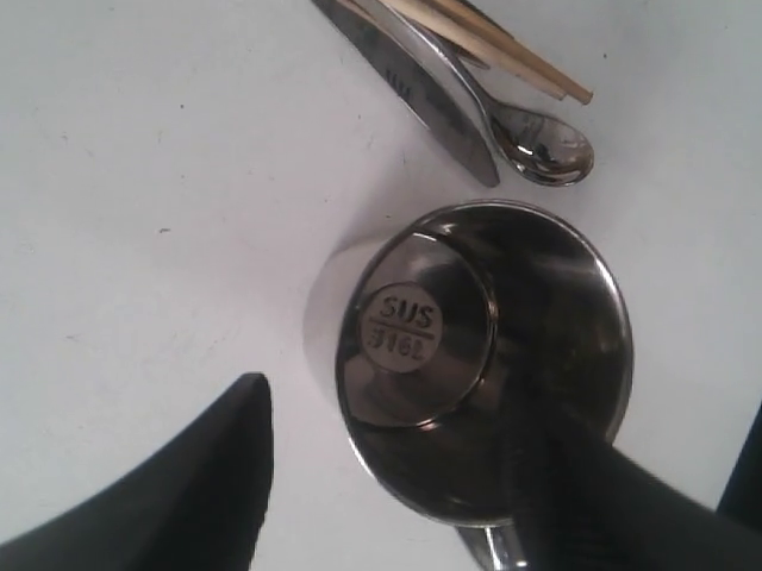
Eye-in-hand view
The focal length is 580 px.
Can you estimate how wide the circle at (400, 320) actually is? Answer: 0.033 m
